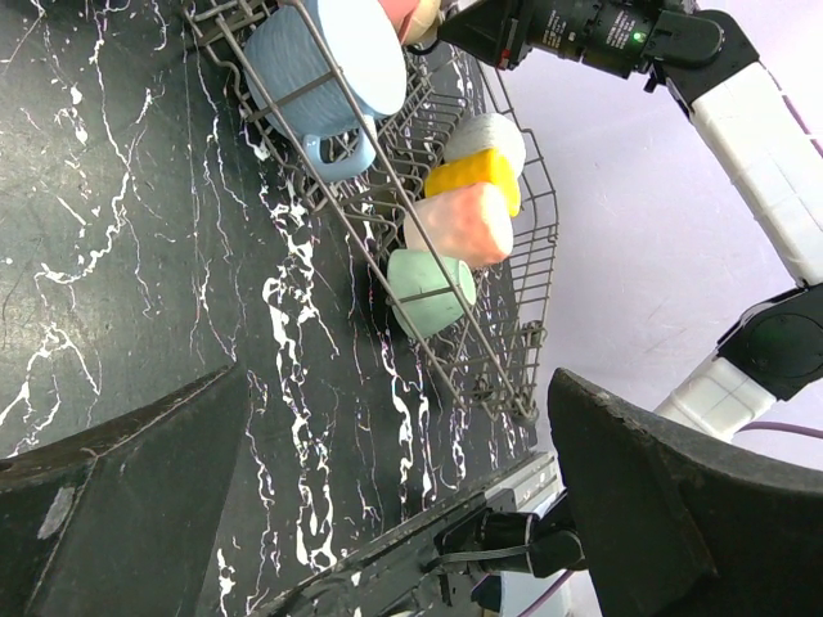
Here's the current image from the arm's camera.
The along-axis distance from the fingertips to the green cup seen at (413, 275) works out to 0.23 metres.
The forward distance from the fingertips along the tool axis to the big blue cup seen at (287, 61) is 0.27 metres.
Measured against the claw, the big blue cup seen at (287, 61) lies left.
